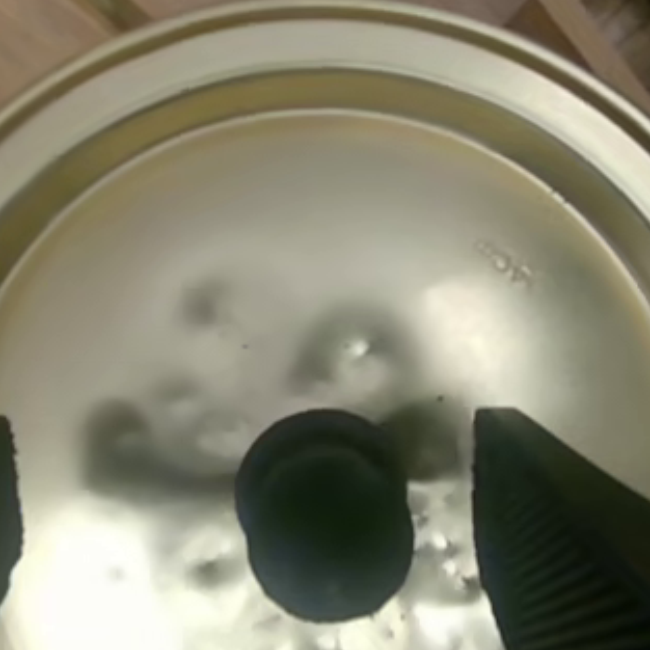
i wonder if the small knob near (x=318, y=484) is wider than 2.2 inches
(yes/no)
No.
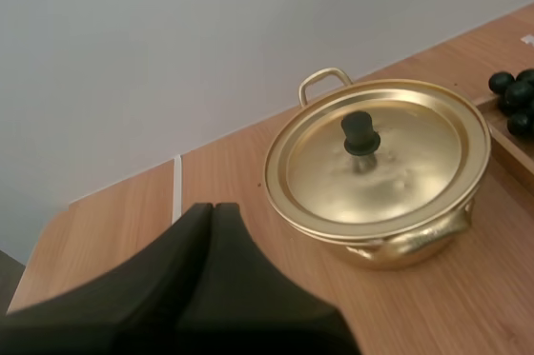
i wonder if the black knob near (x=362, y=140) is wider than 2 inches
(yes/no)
No.
